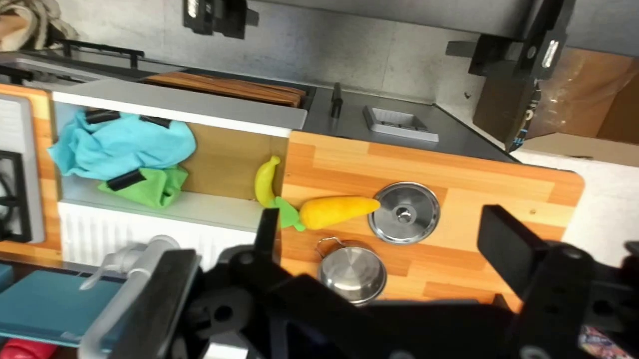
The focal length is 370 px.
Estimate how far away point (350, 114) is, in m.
0.696
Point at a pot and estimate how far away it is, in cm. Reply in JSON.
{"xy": [352, 271], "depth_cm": 53.5}
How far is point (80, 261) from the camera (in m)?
0.573
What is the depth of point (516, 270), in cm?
12.4
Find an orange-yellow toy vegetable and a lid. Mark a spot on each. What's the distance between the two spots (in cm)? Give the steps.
Orange-yellow toy vegetable: pixel (335, 210), depth ≈ 48.6 cm
Lid: pixel (404, 213), depth ≈ 51.5 cm
Difference in the image plane ≈ 9.9 cm
Depth difference = 51.5 - 48.6 = 2.9 cm
Straight-line distance = √(difference in the image plane² + depth difference²) = √(9.9² + 2.9²) = 10.3 cm
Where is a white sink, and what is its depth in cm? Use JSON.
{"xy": [174, 114], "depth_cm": 53.6}
